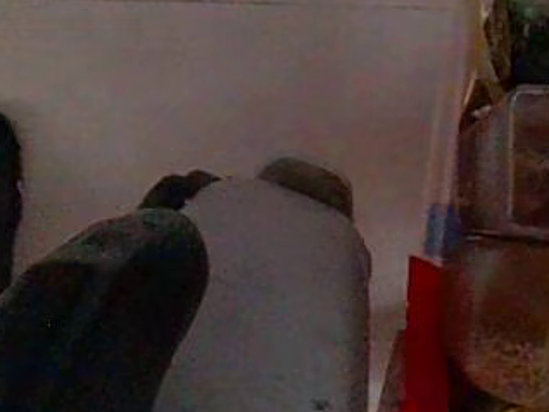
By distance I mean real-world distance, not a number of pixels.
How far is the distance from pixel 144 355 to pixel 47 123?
58.5cm

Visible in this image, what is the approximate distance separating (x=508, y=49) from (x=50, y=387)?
0.335 metres

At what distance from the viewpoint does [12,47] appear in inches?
25.07

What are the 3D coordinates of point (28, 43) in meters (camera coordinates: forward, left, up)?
(0.636, 0.212, 0.142)

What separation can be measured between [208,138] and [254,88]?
0.195ft

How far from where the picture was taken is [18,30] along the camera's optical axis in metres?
0.636

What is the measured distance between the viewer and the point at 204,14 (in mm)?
621

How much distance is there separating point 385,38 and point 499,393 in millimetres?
396

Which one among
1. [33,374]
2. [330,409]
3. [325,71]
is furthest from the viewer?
[325,71]

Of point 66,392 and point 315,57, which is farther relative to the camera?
point 315,57

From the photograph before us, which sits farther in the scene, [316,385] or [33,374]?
[316,385]

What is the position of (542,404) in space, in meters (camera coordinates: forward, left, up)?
(0.258, -0.101, -0.075)

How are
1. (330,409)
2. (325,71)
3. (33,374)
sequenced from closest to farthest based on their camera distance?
(33,374)
(330,409)
(325,71)

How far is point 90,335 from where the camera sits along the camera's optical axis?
7.2 centimetres

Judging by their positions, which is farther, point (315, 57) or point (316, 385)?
point (315, 57)

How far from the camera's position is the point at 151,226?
96 millimetres

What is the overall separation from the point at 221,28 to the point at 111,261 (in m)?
0.560

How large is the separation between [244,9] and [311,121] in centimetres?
11.6

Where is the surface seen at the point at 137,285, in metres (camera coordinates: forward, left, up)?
(0.085, 0.016, -0.009)

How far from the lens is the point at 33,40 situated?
2.084ft

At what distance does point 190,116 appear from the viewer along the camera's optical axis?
622mm

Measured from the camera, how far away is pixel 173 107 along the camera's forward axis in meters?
0.624

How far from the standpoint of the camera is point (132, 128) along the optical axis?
62.8cm
